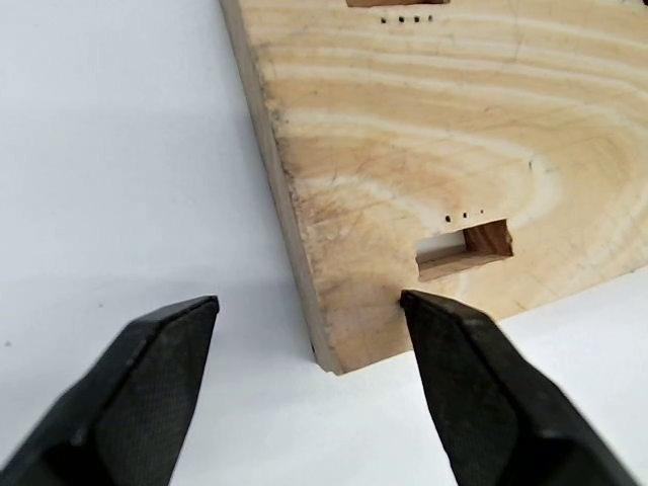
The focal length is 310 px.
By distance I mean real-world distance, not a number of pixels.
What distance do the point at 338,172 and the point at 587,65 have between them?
11.0 centimetres

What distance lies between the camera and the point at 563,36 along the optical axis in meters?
0.113

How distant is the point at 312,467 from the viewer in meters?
0.115

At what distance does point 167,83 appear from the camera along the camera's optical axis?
11.9 cm

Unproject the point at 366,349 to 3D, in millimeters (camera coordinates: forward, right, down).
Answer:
(98, 15, 26)

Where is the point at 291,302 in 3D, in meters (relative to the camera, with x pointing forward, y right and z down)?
(0.121, -0.011, 0.014)

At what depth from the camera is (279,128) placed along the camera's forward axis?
0.093 m

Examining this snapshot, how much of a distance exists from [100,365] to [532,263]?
0.433 ft

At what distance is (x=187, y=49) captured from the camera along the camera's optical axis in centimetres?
12.0

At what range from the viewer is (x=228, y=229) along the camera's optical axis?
0.121 meters

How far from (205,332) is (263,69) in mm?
80

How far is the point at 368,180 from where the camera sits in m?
0.097

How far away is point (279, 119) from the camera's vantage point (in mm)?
94

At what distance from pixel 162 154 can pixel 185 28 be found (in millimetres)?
51

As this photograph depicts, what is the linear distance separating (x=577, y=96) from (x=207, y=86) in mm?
141

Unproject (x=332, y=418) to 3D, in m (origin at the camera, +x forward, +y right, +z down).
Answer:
(0.119, 0.005, 0.058)

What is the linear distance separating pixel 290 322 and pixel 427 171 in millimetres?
74

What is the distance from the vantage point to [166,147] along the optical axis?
118mm
